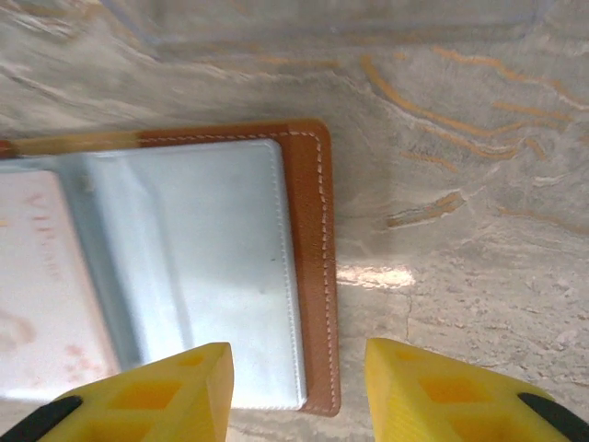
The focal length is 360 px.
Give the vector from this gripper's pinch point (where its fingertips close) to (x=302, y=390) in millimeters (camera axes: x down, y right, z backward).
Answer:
(25, 1, -34)

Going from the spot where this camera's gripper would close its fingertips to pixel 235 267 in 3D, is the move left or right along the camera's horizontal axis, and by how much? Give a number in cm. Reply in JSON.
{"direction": "left", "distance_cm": 2.0}

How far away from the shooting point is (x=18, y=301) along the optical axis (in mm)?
126

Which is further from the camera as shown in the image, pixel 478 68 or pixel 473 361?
pixel 473 361

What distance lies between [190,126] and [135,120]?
0.018m

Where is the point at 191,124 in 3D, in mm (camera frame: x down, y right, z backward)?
(-30, -32, -111)

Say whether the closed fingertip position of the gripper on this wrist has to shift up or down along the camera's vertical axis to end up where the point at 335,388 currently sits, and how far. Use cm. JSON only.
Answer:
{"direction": "down", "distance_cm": 2.7}

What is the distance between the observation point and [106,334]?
0.124 m

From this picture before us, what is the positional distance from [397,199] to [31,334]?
0.455ft

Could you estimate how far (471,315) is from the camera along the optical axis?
125 mm

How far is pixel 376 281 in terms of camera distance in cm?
12.4

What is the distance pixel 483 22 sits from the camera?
0.094 meters

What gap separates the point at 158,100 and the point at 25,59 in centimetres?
4.2

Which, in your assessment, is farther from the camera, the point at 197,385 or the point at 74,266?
the point at 74,266

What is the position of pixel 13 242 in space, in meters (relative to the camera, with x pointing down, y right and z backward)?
(0.007, -0.093, -0.117)

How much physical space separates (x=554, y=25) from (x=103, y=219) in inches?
5.45

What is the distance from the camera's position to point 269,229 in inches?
4.27

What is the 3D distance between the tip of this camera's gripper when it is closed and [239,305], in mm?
30

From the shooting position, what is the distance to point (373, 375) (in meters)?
0.086

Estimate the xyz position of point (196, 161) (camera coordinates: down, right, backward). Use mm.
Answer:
(-17, -29, -103)

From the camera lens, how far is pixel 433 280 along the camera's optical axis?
4.79 inches

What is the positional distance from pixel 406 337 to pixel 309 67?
0.098m

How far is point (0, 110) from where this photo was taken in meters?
0.114

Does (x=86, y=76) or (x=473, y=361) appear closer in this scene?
(x=86, y=76)

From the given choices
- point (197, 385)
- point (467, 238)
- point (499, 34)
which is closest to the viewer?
point (197, 385)

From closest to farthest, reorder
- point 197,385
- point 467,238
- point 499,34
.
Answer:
point 197,385, point 499,34, point 467,238

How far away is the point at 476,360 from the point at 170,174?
125mm
